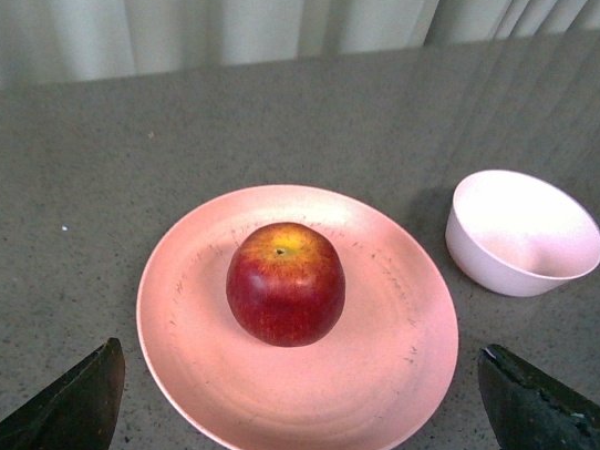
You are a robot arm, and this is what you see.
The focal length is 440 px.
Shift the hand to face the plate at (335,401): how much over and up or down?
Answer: right 4.3 centimetres, then down 15.3 centimetres
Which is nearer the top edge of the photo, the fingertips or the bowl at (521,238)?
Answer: the bowl at (521,238)
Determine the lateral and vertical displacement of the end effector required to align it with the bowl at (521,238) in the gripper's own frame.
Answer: right 23.0 centimetres, then down 10.8 centimetres
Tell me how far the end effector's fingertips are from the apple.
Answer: 16.4 centimetres
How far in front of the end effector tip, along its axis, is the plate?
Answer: 12.8 centimetres
